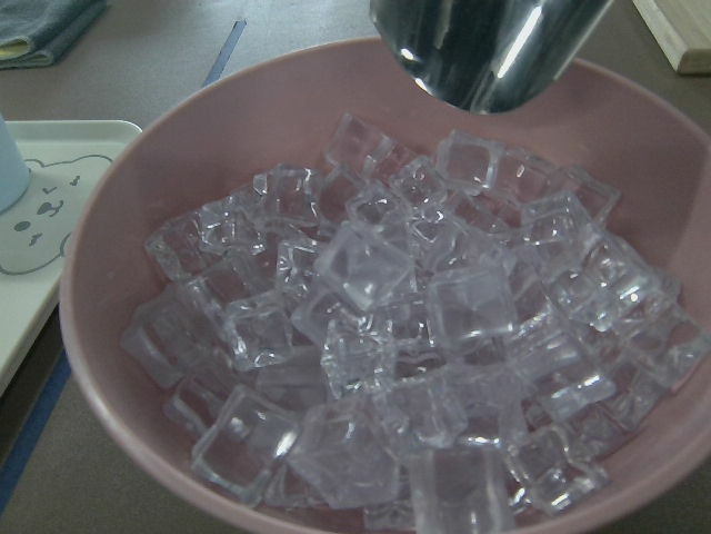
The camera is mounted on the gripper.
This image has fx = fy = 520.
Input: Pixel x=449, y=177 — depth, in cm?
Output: 21.8 centimeters
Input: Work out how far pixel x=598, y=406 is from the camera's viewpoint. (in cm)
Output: 15.2 centimeters
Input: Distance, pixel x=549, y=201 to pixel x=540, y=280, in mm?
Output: 35 millimeters
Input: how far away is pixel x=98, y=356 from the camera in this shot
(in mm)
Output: 143 millimeters
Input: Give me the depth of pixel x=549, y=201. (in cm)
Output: 19.0 centimeters
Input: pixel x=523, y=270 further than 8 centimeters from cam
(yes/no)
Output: yes
